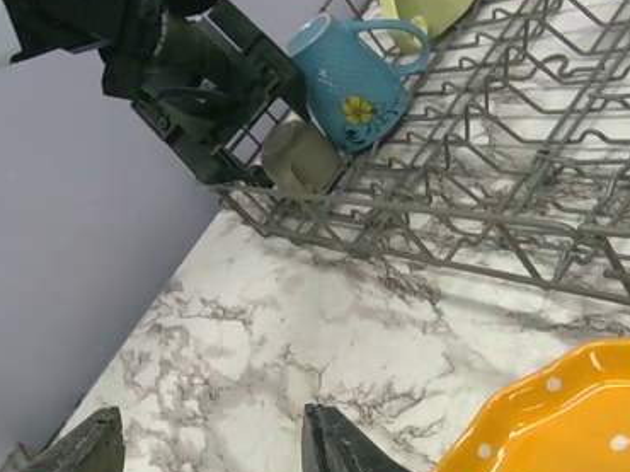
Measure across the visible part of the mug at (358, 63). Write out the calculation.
Actual size ≈ 11.4 cm
Opposite edges: (318, 16), (402, 115)
Size in the image = √((402 − 318)² + (115 − 16)²) = 130 px
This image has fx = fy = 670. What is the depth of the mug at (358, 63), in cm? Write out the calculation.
Distance from the camera = focal length × actual size / size in the image = 670 × 11.4 / 130 = 58.8 cm
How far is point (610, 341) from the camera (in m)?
0.306
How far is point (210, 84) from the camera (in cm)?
48.9
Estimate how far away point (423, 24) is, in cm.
62.9
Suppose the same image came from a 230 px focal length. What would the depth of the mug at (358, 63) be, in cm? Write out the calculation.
Distance from the camera = focal length × actual size / size in the image = 230 × 11.4 / 130 = 20.2 cm
